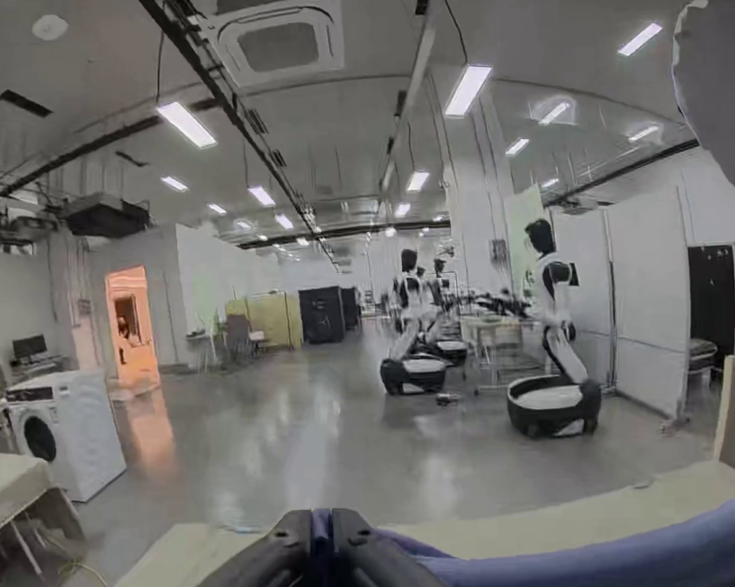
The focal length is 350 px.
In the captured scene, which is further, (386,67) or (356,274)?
(356,274)

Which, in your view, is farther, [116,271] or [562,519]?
[116,271]

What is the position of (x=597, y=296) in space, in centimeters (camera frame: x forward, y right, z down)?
(316.8, 235.0, -7.1)

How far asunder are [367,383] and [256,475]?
7.941 ft

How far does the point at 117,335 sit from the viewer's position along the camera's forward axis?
20.468ft

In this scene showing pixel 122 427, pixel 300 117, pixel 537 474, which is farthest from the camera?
pixel 300 117

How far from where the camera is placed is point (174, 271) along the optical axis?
20.280 feet

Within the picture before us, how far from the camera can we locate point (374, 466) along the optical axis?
2.14m

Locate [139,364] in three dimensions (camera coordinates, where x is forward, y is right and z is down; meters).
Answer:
(6.352, -4.881, 1.362)

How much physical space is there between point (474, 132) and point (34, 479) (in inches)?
273.46

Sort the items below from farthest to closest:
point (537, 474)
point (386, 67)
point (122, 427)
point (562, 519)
point (386, 67), point (122, 427), point (537, 474), point (562, 519)

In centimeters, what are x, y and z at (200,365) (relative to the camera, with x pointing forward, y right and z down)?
(619.1, -322.4, 133.8)

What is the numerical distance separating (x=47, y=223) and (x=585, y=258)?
877.1 cm

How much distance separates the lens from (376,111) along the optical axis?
693.5cm

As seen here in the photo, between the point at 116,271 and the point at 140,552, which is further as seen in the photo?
the point at 116,271

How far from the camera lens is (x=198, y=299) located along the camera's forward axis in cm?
667.6

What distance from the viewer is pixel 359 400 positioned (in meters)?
3.71

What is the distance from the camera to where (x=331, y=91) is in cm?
611.5

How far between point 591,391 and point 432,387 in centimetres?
171.3

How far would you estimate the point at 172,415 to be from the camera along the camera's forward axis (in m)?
3.52

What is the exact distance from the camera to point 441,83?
5.71 metres

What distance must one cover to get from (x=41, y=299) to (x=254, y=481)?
22.212 feet

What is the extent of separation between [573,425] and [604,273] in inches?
65.46
